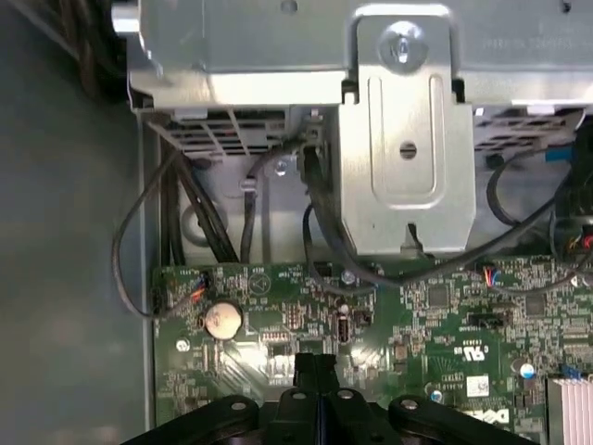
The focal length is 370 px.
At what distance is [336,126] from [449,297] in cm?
13.4

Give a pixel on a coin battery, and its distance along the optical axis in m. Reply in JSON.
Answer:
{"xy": [222, 319], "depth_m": 0.201}

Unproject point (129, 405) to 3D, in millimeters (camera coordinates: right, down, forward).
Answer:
(-81, 88, 178)

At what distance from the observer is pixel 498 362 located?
212 mm

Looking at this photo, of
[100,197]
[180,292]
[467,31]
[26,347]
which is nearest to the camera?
[26,347]

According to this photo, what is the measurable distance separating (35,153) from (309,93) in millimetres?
92

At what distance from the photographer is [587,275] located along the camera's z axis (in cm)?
21.5

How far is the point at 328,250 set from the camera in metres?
0.22

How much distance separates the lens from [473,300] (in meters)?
0.21

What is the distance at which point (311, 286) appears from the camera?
20.9cm

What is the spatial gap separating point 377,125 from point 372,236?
0.04m

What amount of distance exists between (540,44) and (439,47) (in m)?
0.04

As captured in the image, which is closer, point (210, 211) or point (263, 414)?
point (263, 414)

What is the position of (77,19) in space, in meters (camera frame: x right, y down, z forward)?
(-0.069, -0.066, 0.115)

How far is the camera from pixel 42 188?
0.12 m

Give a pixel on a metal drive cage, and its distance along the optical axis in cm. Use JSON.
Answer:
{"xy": [408, 139], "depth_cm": 12.9}

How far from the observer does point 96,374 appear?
14.8 centimetres

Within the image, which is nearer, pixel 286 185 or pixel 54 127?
pixel 54 127

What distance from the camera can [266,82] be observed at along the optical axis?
0.13 metres
